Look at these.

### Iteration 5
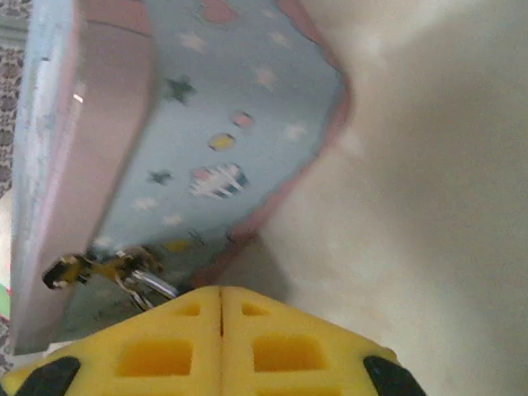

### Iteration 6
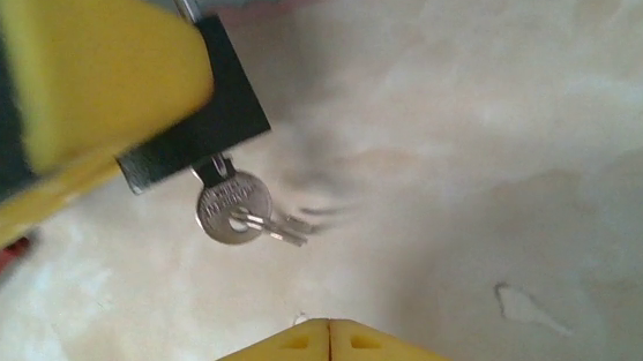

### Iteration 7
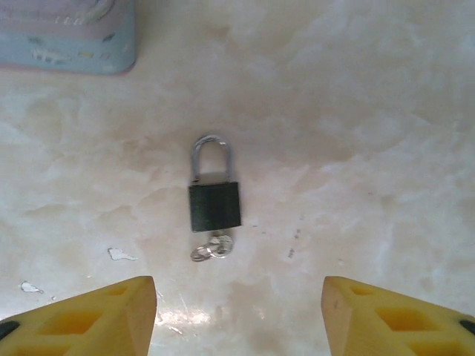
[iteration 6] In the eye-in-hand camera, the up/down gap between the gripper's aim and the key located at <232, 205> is 0.7 in up.
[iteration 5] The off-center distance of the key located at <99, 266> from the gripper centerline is 1.5 in left.
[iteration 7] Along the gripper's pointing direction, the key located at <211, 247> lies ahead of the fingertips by 3.4 in.
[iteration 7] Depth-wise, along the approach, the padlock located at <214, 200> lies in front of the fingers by 3.5 in.
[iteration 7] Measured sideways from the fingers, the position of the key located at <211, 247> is 0.7 in left.
